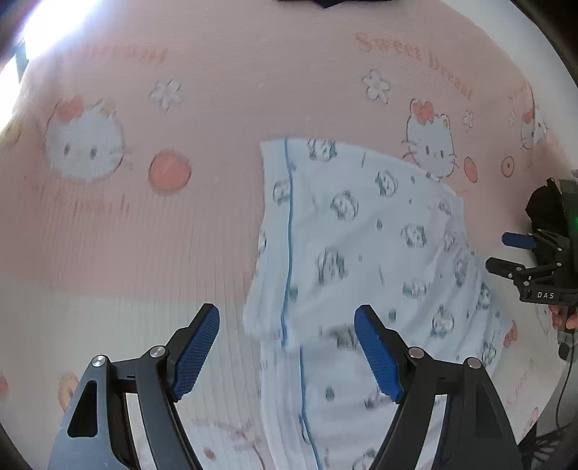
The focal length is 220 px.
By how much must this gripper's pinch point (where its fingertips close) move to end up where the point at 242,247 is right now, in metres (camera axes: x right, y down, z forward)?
(-0.053, -0.031, 0.138)

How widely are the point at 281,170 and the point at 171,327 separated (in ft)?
0.781

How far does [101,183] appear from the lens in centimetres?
25.1

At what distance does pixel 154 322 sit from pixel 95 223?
199 mm

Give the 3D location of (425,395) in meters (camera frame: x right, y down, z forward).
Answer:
(0.042, 0.046, 0.047)

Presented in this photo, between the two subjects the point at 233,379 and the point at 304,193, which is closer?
the point at 233,379

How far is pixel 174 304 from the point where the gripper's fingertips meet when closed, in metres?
0.160

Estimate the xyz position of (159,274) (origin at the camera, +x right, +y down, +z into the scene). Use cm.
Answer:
(-15.6, 3.7, 24.0)

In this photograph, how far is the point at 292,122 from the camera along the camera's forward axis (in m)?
0.280

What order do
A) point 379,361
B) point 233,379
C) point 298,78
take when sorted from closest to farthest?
point 379,361 < point 233,379 < point 298,78

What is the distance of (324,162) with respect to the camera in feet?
0.967

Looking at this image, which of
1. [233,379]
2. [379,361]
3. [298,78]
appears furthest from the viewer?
[298,78]

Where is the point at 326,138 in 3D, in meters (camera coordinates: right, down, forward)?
(0.057, -0.153, 0.292)

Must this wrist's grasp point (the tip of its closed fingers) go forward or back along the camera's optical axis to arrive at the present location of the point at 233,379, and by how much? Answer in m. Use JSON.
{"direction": "forward", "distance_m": 0.053}

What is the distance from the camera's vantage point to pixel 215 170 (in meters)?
0.285

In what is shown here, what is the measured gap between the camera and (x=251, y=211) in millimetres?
286

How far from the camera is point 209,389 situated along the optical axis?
17.4 centimetres

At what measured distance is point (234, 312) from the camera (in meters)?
0.223

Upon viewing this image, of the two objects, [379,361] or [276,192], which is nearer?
[379,361]

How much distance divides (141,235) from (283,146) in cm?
23.4

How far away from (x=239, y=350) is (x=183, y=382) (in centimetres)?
14.8

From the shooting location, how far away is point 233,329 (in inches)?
8.38

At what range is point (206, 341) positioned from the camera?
0.298 feet

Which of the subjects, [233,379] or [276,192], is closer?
[233,379]

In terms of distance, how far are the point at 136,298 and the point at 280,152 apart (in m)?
0.267

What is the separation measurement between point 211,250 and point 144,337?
134mm

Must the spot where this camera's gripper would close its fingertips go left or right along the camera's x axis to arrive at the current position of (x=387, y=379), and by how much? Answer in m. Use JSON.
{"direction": "right", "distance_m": 0.039}
